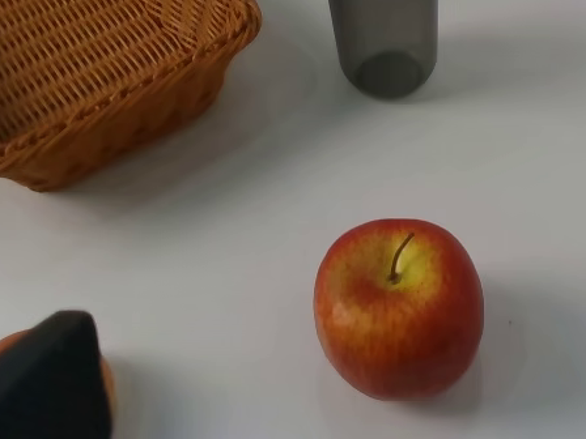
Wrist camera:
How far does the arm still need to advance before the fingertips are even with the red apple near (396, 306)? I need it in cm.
18.3 cm in the pointing direction.

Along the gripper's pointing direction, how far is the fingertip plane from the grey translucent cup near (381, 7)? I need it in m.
0.342 m or so.

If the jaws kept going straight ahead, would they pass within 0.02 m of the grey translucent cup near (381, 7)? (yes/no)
No

